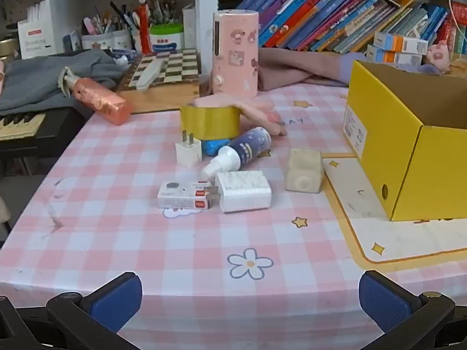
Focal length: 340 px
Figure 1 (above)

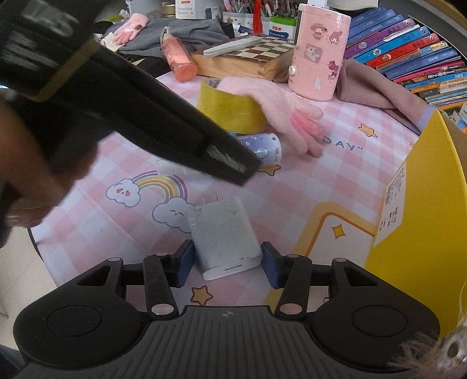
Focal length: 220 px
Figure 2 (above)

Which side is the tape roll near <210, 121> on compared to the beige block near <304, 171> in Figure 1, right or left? left
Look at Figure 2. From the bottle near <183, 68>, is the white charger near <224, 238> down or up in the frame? down
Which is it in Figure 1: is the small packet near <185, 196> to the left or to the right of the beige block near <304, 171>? left
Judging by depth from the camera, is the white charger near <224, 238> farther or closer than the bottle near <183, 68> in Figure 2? closer
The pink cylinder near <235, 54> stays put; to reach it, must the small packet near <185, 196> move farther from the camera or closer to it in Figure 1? farther
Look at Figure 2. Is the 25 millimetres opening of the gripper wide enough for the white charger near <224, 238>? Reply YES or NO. NO
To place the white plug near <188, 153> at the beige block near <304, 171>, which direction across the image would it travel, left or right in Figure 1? right
